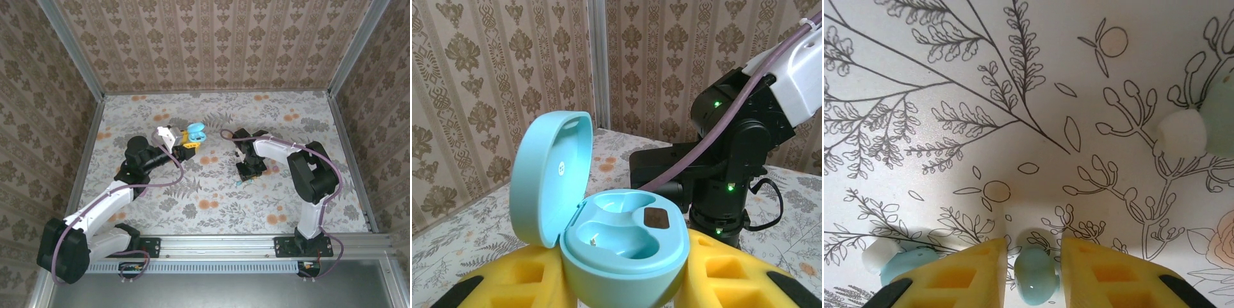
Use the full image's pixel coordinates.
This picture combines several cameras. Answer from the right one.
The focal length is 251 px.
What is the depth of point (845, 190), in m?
0.084
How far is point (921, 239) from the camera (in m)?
0.094
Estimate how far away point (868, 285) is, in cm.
10.9
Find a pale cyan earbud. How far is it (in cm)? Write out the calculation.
Pixel: (1035, 282)
Opposite edges: (1015, 280), (1055, 270)
Span in the image = sqrt((1055 - 1015)^2 + (280 - 270)^2) = 41 px
True span ≈ 1.5 cm
Depth = focal length * true span / span in the image = 251 * 1.5 / 41 = 9.2 cm
